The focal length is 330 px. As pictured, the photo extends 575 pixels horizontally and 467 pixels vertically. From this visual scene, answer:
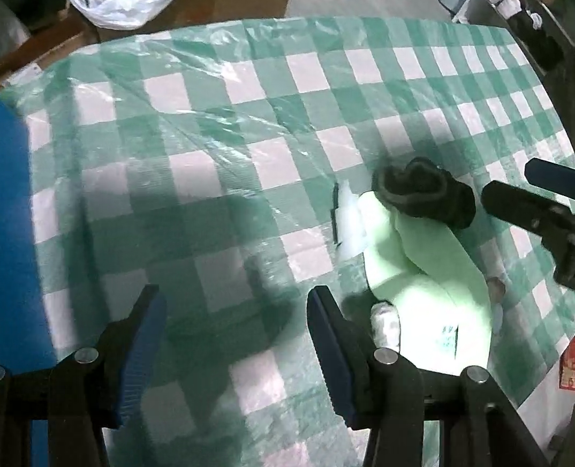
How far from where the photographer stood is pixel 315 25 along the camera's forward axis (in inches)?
9.74

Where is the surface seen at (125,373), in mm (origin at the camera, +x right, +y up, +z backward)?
(-39, -36, -70)

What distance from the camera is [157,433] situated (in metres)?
0.155

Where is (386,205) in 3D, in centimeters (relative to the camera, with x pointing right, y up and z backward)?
(7.7, 2.0, -24.7)

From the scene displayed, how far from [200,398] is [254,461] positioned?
5.6cm

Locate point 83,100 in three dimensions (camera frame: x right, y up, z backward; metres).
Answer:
(-0.140, 0.092, -0.182)

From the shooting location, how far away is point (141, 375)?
81mm

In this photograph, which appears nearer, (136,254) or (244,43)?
(136,254)

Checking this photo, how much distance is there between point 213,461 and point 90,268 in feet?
0.461

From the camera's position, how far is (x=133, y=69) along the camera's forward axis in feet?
0.655

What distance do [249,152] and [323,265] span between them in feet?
0.304

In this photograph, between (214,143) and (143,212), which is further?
(214,143)

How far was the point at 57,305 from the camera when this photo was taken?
0.161 meters

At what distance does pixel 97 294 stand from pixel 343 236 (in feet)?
0.531

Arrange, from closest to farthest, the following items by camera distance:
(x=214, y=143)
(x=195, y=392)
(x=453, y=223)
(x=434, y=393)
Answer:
(x=434, y=393), (x=195, y=392), (x=214, y=143), (x=453, y=223)

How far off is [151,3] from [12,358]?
15.74 inches

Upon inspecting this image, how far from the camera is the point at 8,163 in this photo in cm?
14.2

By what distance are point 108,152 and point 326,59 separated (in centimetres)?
19.3

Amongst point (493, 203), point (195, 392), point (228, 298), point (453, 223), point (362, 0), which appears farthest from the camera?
point (362, 0)

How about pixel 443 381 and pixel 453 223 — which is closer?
pixel 443 381

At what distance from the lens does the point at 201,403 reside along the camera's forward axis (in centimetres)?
17.1

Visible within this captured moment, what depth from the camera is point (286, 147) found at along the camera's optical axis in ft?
0.763

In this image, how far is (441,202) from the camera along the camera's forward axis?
0.695 ft
